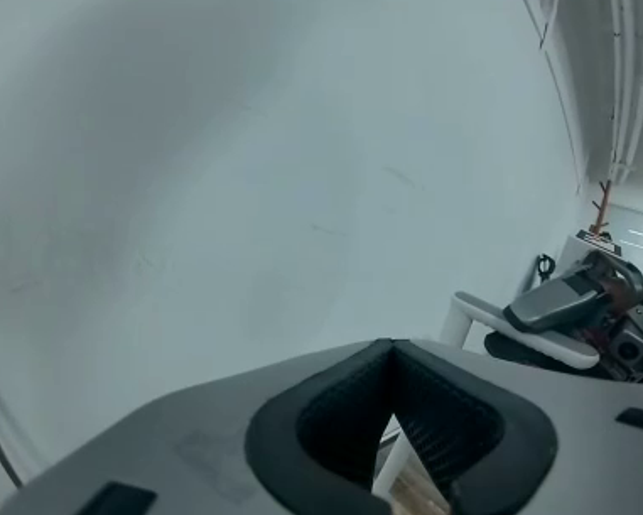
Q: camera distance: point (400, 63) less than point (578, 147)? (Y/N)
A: Y.
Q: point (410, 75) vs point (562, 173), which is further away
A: Point (562, 173).
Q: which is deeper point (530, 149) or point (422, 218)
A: Point (530, 149).
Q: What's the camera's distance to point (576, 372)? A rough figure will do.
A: About 118 mm.
